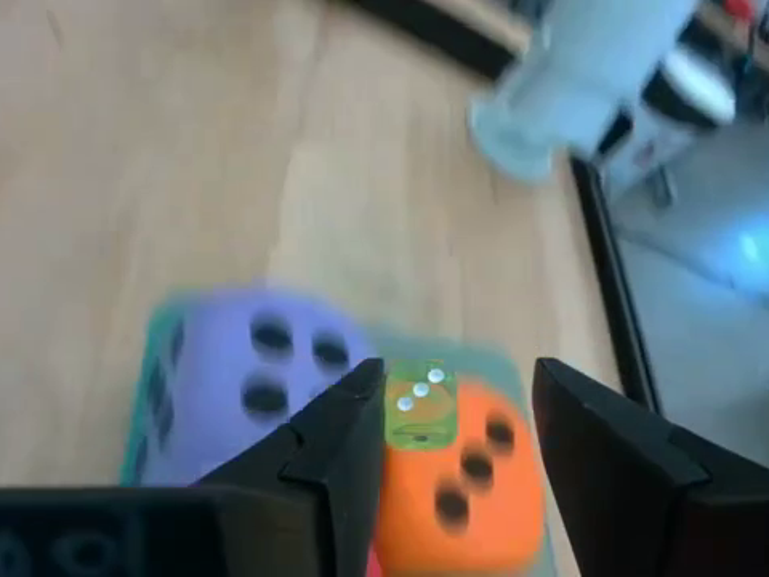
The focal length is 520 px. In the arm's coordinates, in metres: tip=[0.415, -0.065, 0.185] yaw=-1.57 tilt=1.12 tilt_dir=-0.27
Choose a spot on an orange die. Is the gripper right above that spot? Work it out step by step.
Orange die: at (460, 518)
Going straight down, the gripper lands at: (240, 555)
Offset right in the picture: about 0.063 m
Offset up in the picture: about 0.004 m
Picture right, in the arm's axes = (cos(yaw), sin(yaw)) = (cos(-1.57), sin(-1.57)) = (0.001, -1.000)
Picture up, in the arm's axes = (-sin(yaw), cos(yaw)) = (1.000, 0.001)
Move = offset right * picture right + offset up * picture up = 0.063 * (0.001, -1.000) + 0.004 * (1.000, 0.001) = (0.004, -0.063) m
Target = tip + move = (0.415, -0.065) + (0.004, -0.063) = (0.419, -0.128) m
Distance to move = sqrt(0.004^2 + (-0.063)^2) = 0.063 m
Lined up (within 0.02 m)? 0.063 >= 0.02, so no
